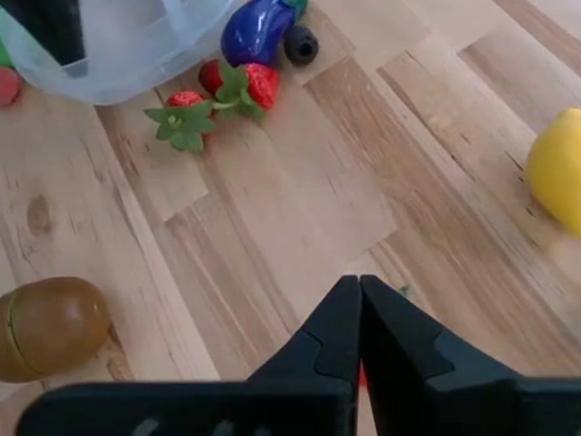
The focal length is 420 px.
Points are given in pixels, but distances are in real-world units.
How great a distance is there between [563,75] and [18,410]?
0.375m

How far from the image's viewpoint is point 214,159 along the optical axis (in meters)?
0.281

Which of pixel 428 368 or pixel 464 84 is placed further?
pixel 464 84

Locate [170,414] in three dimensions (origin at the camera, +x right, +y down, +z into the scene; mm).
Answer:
(-10, 17, 37)

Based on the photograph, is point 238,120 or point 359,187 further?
point 238,120

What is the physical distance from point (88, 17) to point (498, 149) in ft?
1.083

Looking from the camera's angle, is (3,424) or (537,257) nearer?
(537,257)

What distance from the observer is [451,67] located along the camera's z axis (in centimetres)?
26.1

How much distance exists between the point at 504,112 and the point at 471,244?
0.084 meters

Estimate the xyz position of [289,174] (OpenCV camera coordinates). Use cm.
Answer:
(0.0, -2.7, 26.4)

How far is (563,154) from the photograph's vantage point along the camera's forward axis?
19.2cm

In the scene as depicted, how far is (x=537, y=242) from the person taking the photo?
213mm

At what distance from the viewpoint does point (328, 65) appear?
28.4 centimetres

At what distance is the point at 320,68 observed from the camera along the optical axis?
28.5cm

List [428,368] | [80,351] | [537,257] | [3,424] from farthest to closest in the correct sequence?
[3,424], [80,351], [537,257], [428,368]

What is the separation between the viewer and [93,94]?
11.15 inches

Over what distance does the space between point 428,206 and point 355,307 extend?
0.166 meters

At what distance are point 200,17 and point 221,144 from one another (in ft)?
0.264

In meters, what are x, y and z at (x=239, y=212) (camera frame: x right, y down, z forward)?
(-0.030, -0.004, 0.263)

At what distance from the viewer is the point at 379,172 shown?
0.249 metres

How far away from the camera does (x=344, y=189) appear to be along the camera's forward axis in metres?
0.251

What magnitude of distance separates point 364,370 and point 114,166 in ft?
0.846

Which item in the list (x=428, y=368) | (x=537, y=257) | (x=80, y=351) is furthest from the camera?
(x=80, y=351)
